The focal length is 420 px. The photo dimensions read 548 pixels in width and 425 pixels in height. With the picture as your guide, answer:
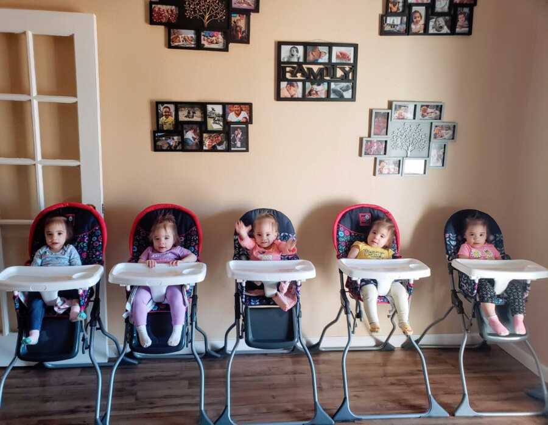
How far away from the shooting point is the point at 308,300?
3020mm

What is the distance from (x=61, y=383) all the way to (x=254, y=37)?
2473 mm

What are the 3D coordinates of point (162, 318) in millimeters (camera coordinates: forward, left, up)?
(2393, 629, -602)

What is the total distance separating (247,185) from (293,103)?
62 cm

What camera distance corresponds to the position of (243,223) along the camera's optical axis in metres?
2.68

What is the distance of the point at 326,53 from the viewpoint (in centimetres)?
275

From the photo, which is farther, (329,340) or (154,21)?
(329,340)

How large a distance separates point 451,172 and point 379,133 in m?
0.60

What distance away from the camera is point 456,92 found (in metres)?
2.90

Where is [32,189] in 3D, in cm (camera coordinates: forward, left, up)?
(268, 153, 14)

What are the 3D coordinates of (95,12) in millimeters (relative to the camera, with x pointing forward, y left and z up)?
(2582, 1092, 1222)

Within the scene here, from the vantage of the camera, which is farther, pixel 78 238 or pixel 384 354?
pixel 384 354

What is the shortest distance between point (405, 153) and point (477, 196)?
2.05 feet

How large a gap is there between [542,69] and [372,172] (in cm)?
130

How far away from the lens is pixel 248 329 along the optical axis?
237cm

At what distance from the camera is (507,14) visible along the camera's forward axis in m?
2.84

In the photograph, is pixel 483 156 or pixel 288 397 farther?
pixel 483 156

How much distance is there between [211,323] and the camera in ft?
9.77

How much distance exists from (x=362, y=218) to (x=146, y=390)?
1712 mm

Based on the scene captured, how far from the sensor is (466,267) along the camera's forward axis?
96.1 inches

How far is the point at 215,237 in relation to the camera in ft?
9.47
